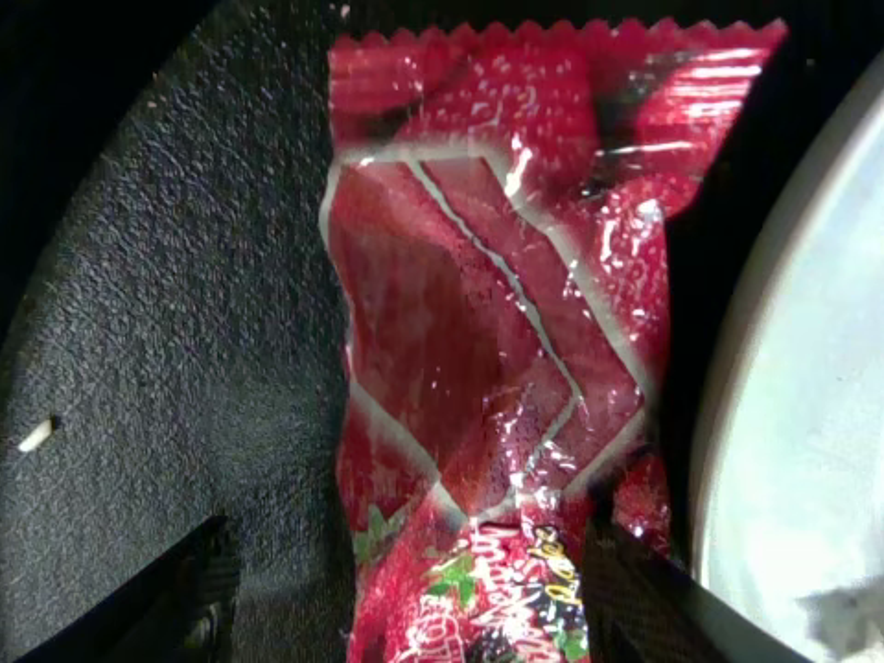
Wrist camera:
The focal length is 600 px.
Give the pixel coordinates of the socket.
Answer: I can't tell, because I don't see any socket.
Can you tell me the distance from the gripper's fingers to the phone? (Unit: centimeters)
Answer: I can't spot any phone.
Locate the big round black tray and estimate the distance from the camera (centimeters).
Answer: (131, 350), 8.9 cm
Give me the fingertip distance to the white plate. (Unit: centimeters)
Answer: Approximately 7.6 cm.
